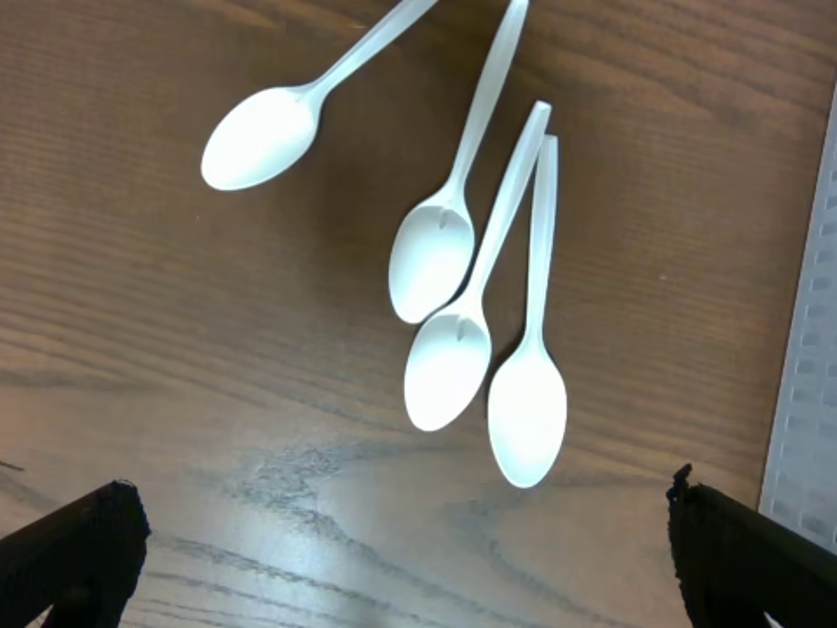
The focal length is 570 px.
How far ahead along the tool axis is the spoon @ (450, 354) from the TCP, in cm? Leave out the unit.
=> 16.4
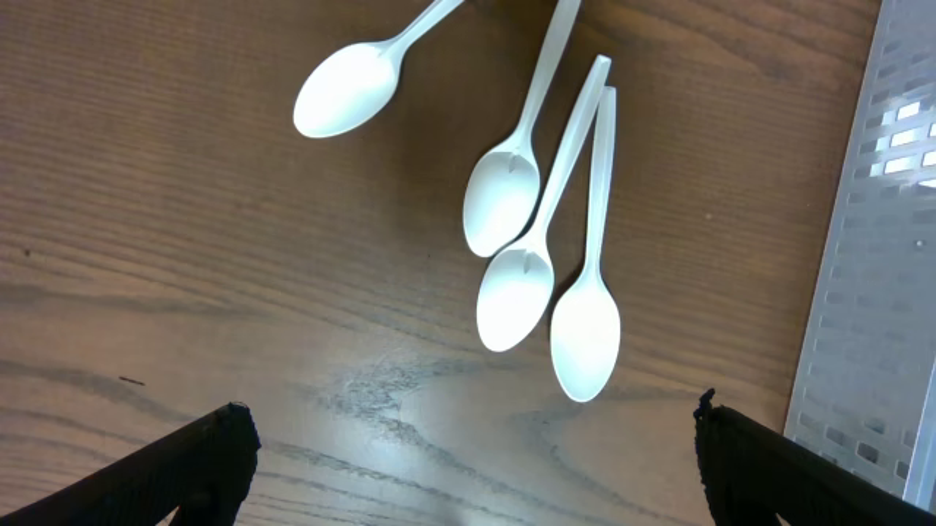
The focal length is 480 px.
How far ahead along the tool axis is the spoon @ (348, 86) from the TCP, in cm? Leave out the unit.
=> 18.6
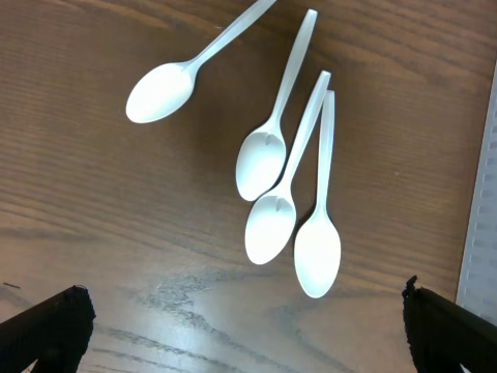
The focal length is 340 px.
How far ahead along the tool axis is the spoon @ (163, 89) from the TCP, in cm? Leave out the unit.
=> 20.2
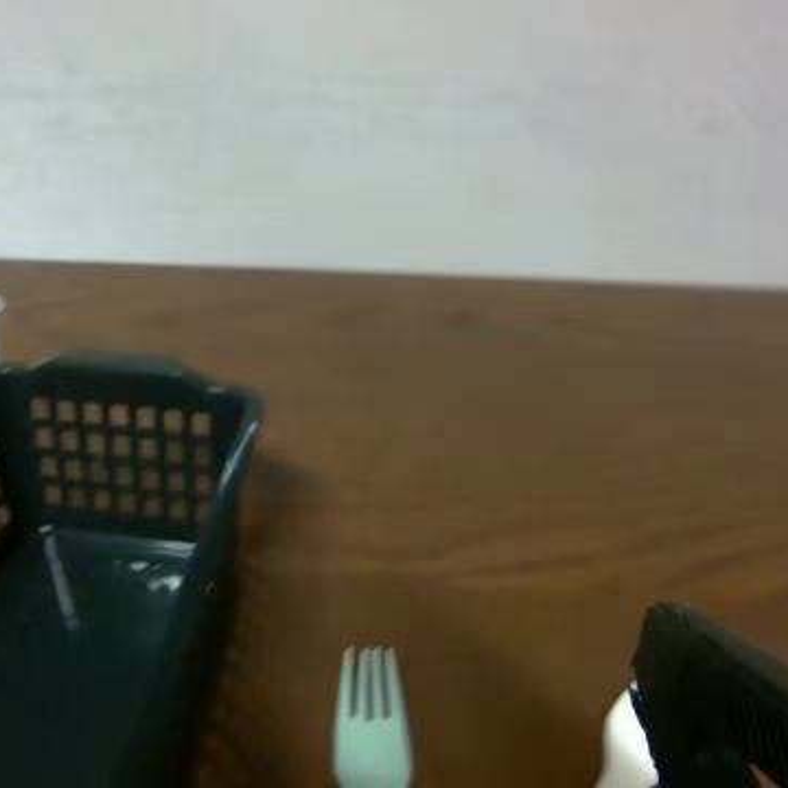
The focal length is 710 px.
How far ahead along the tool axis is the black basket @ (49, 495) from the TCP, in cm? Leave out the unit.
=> 21.0
